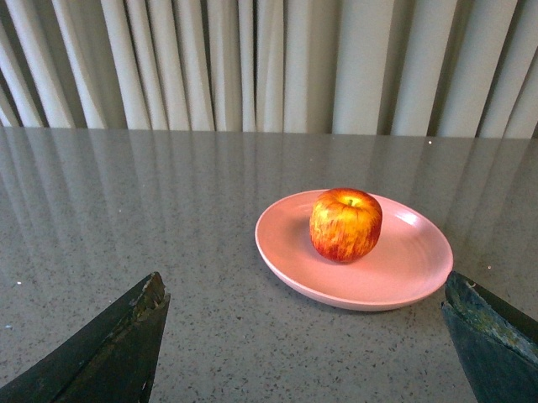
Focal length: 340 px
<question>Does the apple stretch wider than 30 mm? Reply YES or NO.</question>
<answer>YES</answer>
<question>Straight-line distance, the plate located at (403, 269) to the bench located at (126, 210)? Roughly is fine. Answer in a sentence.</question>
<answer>The vector from the plate to the bench has a length of 341 mm.</answer>
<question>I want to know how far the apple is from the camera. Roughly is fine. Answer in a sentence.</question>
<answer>From the lens, the apple is about 304 mm away.</answer>
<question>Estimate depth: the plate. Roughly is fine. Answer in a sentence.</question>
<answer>The plate sits 330 mm from the camera.</answer>
